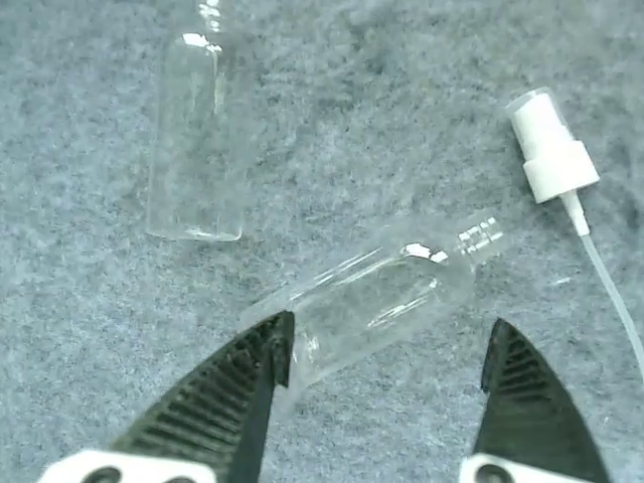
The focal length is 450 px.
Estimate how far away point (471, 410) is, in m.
0.198
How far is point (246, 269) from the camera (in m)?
0.223
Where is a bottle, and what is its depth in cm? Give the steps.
Position in the image: (410, 276)
Edges: (355, 255), (402, 339)
Apparent span = sqrt((402 - 355)**2 + (339 - 255)**2) = 96 px
Actual span ~ 4.3 cm
Depth = focal length * actual span / apparent span = 450 * 4.3 / 96 = 20.2 cm
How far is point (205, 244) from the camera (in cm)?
22.9
